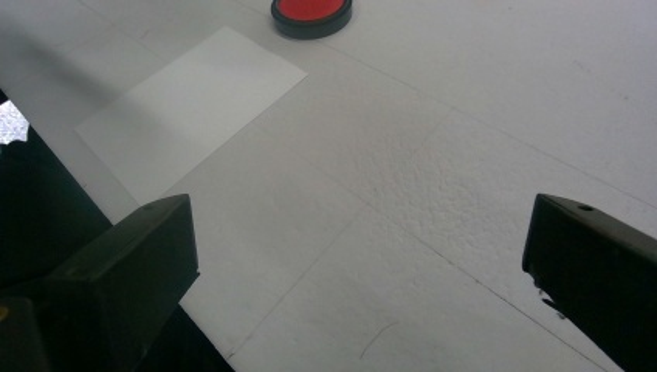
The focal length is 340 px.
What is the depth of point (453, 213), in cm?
18.6
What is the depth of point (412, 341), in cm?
15.6
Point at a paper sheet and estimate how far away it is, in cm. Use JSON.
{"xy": [194, 109], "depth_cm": 24.8}
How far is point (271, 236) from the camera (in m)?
0.191
